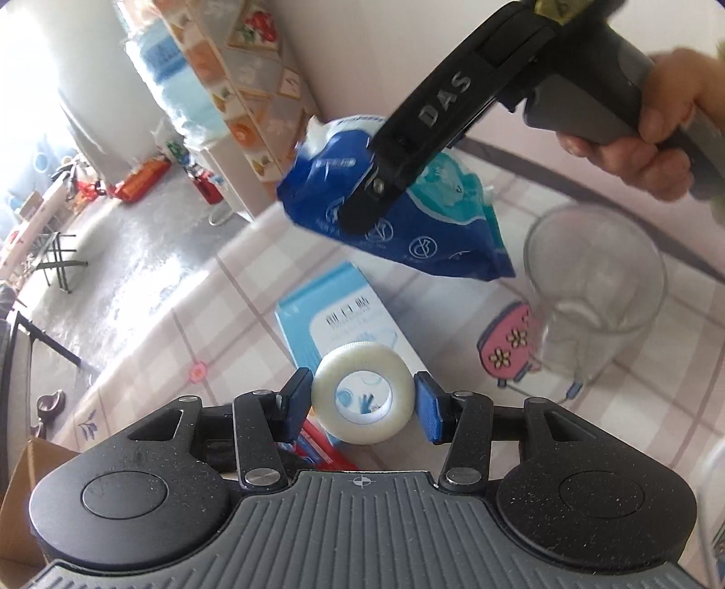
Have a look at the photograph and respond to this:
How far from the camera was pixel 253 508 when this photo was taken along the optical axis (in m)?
0.052

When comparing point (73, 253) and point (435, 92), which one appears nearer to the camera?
point (435, 92)

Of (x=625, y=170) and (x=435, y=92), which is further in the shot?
(x=625, y=170)

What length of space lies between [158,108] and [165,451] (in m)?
2.396

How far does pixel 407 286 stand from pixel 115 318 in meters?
1.328

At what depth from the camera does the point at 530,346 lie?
19.4cm

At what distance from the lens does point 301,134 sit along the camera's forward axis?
671 millimetres

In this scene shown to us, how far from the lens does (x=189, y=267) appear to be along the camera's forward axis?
3.570ft

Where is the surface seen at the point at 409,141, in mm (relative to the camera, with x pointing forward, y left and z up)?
(101, -15, 51)

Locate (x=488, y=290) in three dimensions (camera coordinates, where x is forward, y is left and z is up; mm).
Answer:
(228, -87, 6)

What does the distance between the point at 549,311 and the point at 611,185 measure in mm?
345

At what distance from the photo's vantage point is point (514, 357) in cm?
19.7

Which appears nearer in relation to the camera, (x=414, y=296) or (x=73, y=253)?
(x=414, y=296)

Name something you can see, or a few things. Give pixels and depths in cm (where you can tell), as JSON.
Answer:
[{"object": "white tape roll", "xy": [363, 392]}, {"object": "blue box", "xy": [335, 308], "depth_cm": 23.3}, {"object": "table", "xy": [254, 290], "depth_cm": 29.5}, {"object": "clear cup", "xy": [594, 290]}]

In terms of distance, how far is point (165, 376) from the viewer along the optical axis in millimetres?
276

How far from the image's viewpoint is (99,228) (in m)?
1.749

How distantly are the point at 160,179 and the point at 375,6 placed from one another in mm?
1899

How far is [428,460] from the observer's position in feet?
0.589
